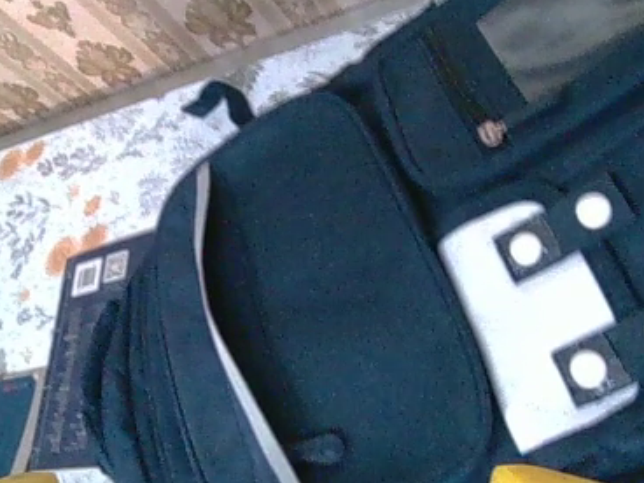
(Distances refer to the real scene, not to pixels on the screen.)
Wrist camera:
Query: What's the spatial distance between point x=182, y=279 and point x=219, y=459?
Result: 106 millimetres
Query: What's the range from the camera to point x=219, y=459?
Result: 349 millimetres
Query: Check whether point x=373, y=424 lies at a greater depth than point x=182, y=279.
Result: Nope
Query: Is point x=487, y=279 at less than 600 millimetres from the camera?
Result: Yep
Query: What's the range from the camera to point x=438, y=242?
Result: 346 millimetres
Query: Along the viewing direction, how far away is point x=427, y=373?
Result: 320 millimetres
